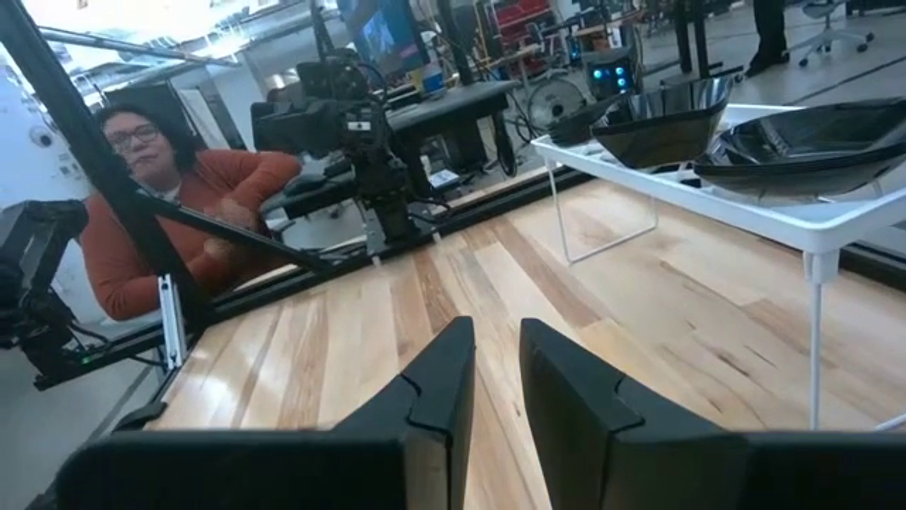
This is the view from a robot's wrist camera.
Q1. How far does the hand have to reach forward to get level with the white rack located at (816, 227) in cm? Tell me briefly.
A1. Estimated 9.8 centimetres.

Q2. sideways move needed to align with the white rack located at (816, 227) in cm? Tell me briefly.
A2. Probably 15.0 centimetres to the right.

